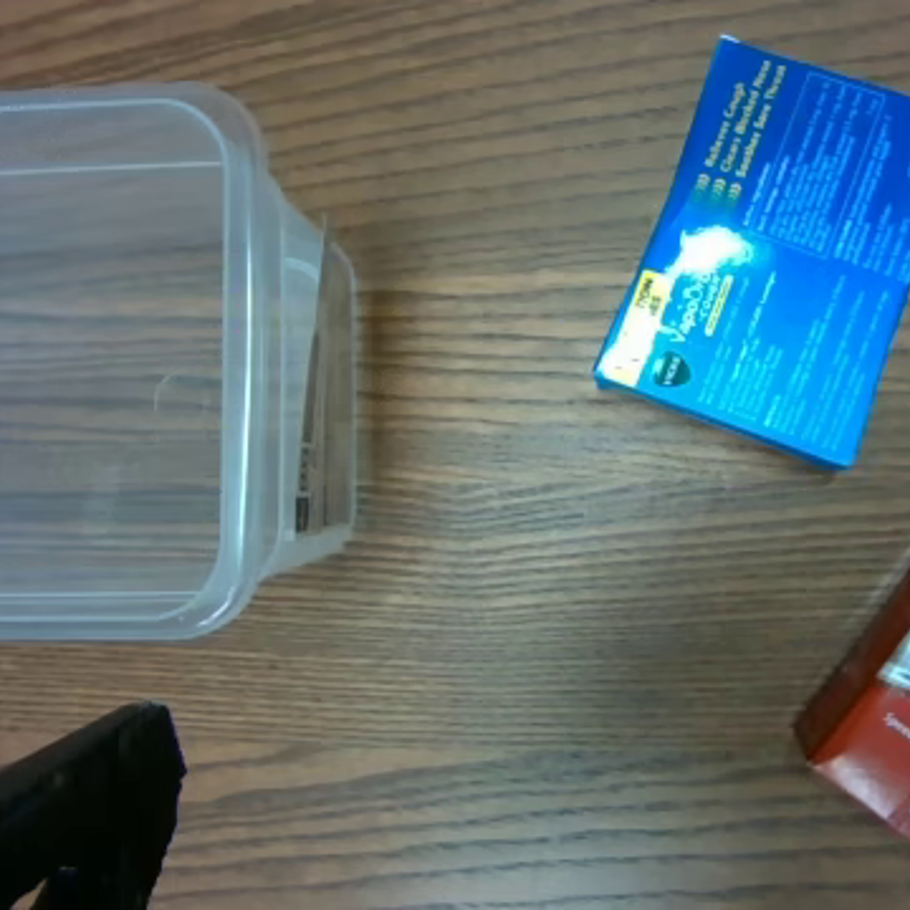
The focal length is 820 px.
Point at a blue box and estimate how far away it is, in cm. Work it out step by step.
Pixel: (820, 173)
Edge pixels: (721, 423), (850, 80)
Size in pixels = sqrt((850 - 721)^2 + (423 - 80)^2) = 366 px
Real size: about 11.2 cm
Distance = focal length * real size / size in pixels = 820 * 11.2 / 366 = 25.1 cm
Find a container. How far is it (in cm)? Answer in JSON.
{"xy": [54, 324], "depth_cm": 30.6}
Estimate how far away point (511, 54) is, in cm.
28.9
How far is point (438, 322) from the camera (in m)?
0.289
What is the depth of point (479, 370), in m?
0.286
